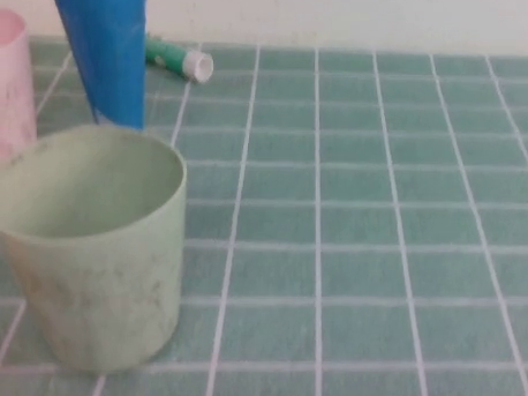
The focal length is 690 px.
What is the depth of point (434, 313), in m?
0.366
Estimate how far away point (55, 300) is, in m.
0.280
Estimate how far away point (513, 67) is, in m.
0.605
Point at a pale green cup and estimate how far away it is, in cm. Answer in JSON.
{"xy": [95, 245], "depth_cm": 26.1}
